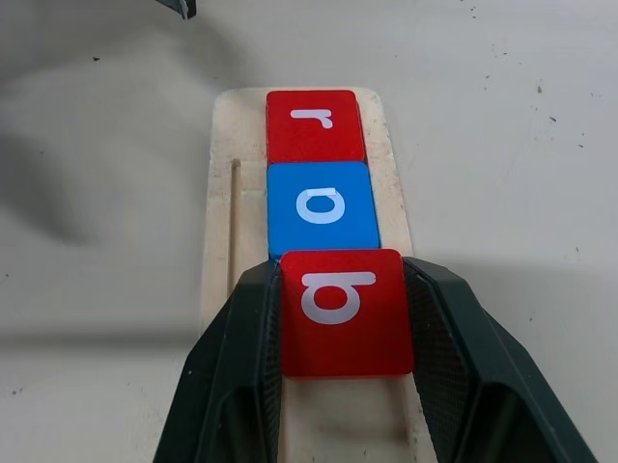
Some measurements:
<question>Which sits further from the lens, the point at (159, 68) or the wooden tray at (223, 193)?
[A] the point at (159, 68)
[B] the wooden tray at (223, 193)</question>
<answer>[A] the point at (159, 68)</answer>
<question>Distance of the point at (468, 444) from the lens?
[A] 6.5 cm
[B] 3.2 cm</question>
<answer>[A] 6.5 cm</answer>
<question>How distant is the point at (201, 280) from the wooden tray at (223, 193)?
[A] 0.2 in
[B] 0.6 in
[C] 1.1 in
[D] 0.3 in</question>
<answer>[C] 1.1 in</answer>
